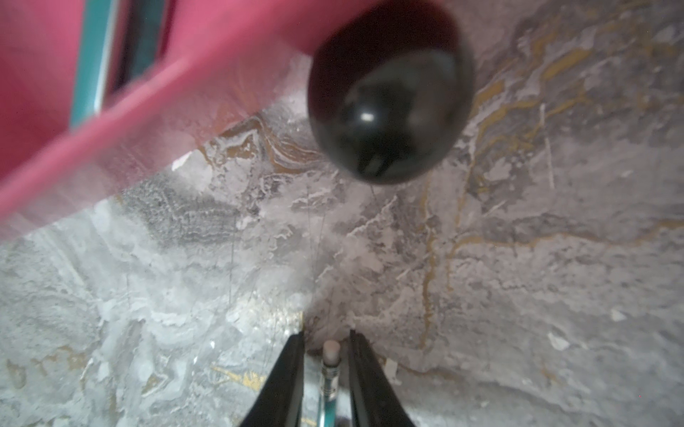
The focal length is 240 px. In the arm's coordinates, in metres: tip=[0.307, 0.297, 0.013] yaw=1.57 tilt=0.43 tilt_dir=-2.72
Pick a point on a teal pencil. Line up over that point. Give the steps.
Teal pencil: at (330, 373)
Spot straight below the gripper: (331, 341)
Offset right in the picture ≈ 0.000 m
Offset up in the picture ≈ -0.013 m
Picture right, in the arm's axes = (cos(yaw), sin(yaw)) = (cos(1.57), sin(1.57)) = (0.001, 1.000)
Picture up, in the arm's axes = (-sin(yaw), cos(yaw)) = (-1.000, 0.001)
Move = offset right × picture right + offset up × picture up = 0.000 × (0.001, 1.000) + (-0.013) × (-1.000, 0.001) = (0.013, 0.000) m
Target = tip + move = (0.307, 0.297) + (0.013, 0.000) = (0.320, 0.297) m
Distance to move = √(0.013² + 0.000²) = 0.013 m
Lined up already (within 0.02 m)? 0.013 < 0.02, so yes
